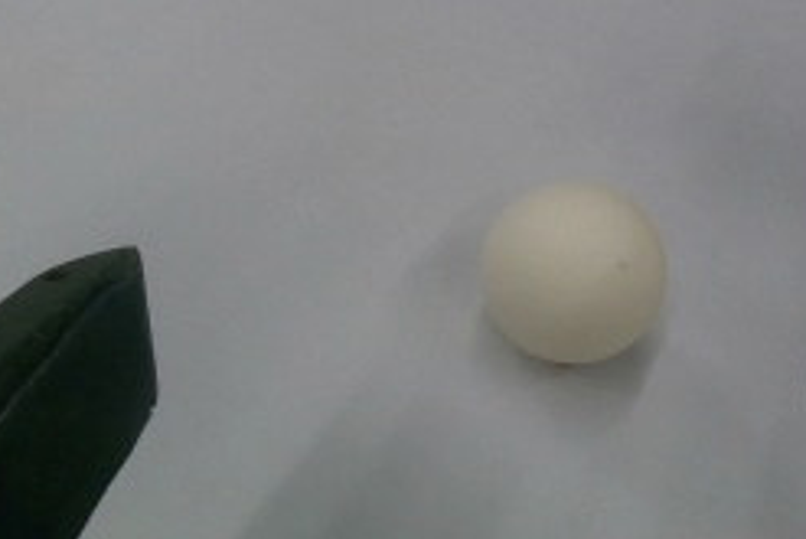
What's the range from the camera to the white ball?
A: 10 in
B: 6 in
Answer: B: 6 in
Determine whether the white ball is wider than 3 in.
A: No
B: Yes
Answer: A: No
